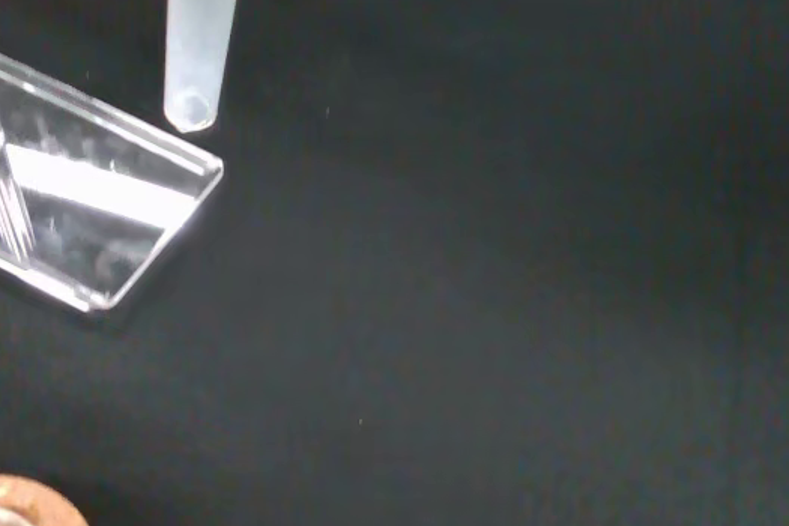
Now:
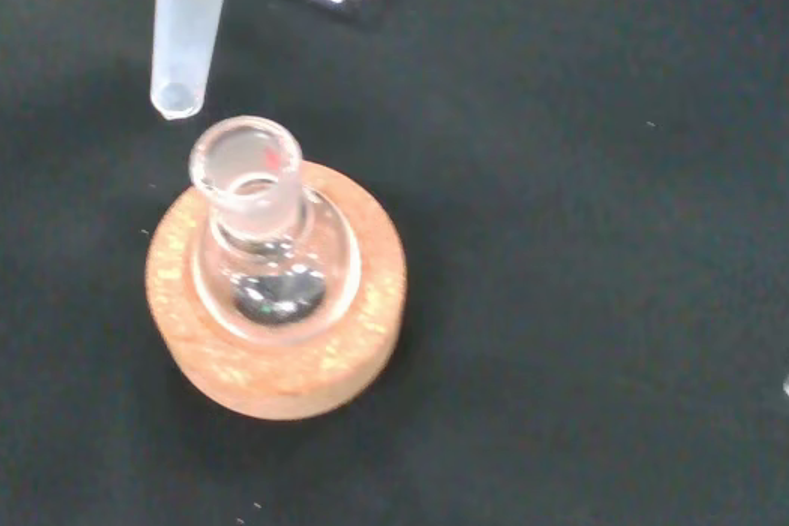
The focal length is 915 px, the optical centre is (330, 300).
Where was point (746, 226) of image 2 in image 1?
[433, 521]
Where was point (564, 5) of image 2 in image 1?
[288, 314]
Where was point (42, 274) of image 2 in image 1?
out of view
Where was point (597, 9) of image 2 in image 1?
[317, 318]
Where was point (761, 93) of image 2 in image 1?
[452, 396]
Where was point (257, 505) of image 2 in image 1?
out of view
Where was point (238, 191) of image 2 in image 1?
out of view
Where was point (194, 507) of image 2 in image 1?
out of view
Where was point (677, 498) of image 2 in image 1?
out of view
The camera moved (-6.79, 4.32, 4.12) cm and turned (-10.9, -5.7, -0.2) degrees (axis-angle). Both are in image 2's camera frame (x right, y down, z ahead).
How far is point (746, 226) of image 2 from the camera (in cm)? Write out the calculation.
Same point in image 1: (433, 521)
Lens distortion: small
Without the rotation = (433, 521) rotated by (10.9, 5.7, 0.2) degrees = (522, 345)
Parallax in x = 522 - 746 = -224 px
Pixels from centre = 522 - 330 = 192 px
Depth = (focal length · move right - pixels from centre · move ahead) / parallax = (915 · (-6.79) - 192 · 4.12) / (-224) = (-6212.85 - 791.04) / (-224) = -7003.89 / (-224) = 31.3 cm
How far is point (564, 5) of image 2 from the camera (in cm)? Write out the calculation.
Same point in image 1: (288, 314)
Lens distortion: small
Without the rotation = (288, 314) rotated by (10.9, 5.7, 0.2) degrees = (380, 138)
Parallax in x = 380 - 564 = -184 px
Pixels from centre = 380 - 330 = 50 px
Depth = (focal length · move right - pixels from centre · move ahead) / parallax = (915 · (-6.79) - 50 · 4.12) / (-184) = (-6212.85 - 206) / (-184) = -6418.85 / (-184) = 34.9 cm
